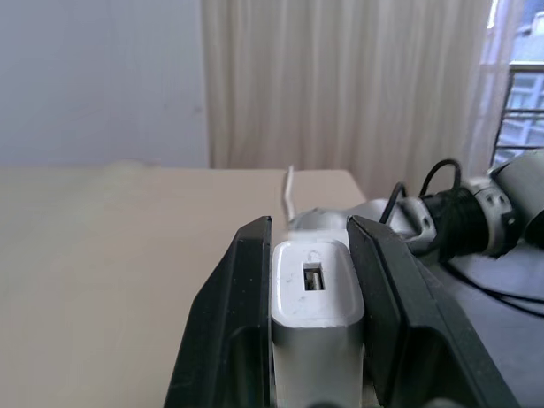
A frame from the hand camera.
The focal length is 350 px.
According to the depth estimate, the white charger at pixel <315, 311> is 8 cm from the camera.
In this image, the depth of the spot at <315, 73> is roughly 135 cm.
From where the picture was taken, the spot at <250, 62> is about 136 cm away.
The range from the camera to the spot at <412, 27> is 124 cm.
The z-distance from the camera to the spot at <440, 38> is 125 cm.
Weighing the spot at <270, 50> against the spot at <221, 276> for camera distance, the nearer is the spot at <221, 276>.
